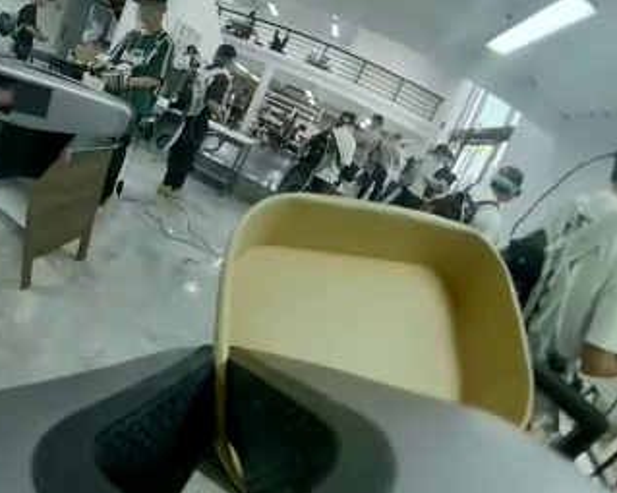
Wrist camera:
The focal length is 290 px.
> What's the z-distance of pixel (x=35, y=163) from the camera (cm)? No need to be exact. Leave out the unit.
16
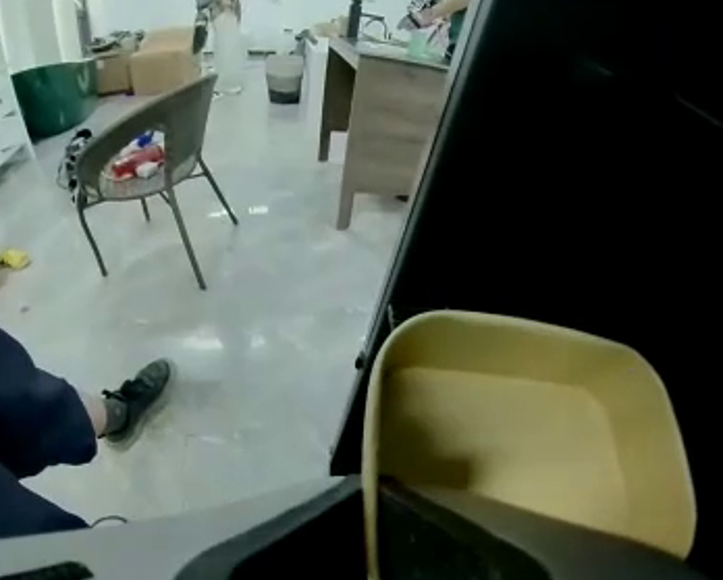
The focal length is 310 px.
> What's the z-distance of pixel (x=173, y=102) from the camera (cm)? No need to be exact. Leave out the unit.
70
